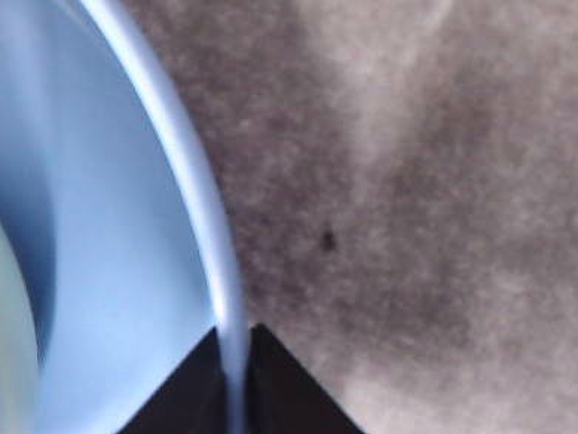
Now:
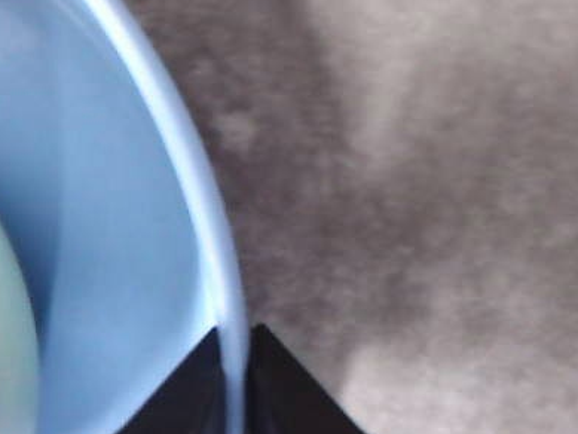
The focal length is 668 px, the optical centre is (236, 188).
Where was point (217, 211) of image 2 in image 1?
moved
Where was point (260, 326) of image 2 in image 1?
on the gripper
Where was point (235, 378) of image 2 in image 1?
moved
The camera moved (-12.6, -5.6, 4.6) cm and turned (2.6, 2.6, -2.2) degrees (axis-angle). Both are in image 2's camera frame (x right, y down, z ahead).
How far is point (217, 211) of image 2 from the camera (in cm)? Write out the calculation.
Same point in image 1: it moved, so can't triangulate
Depth: about 10.3 cm
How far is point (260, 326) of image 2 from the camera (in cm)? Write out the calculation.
Same point in image 1: it moves with the camera, so can't triangulate
Depth: about 12.2 cm
